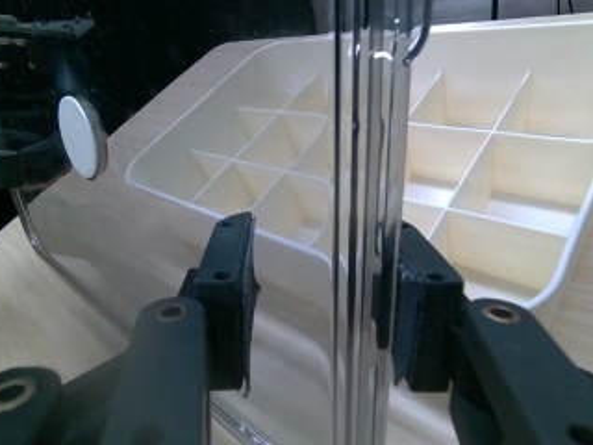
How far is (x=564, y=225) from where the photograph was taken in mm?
234

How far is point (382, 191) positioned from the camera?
0.073 metres

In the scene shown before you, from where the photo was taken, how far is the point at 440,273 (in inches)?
3.07

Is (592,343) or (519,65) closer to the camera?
(592,343)

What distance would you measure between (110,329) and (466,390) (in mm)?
302

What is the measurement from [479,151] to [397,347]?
7.10 inches

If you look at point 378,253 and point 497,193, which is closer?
point 378,253

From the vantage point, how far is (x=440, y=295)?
0.075 metres

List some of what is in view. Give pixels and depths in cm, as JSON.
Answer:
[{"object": "tray", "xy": [567, 186], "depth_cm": 23.4}]

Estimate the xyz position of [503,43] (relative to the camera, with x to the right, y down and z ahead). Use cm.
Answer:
(13.0, -11.2, 25.9)

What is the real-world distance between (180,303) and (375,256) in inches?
1.44

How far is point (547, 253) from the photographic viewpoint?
0.631ft

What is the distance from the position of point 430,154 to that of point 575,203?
0.283 feet

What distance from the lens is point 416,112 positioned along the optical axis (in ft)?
0.926

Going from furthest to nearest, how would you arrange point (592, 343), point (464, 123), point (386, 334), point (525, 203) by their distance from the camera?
1. point (464, 123)
2. point (525, 203)
3. point (592, 343)
4. point (386, 334)

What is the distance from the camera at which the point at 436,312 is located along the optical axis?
0.076 metres

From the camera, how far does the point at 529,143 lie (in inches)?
8.95

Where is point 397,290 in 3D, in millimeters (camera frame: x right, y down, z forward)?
(20, 13, 81)
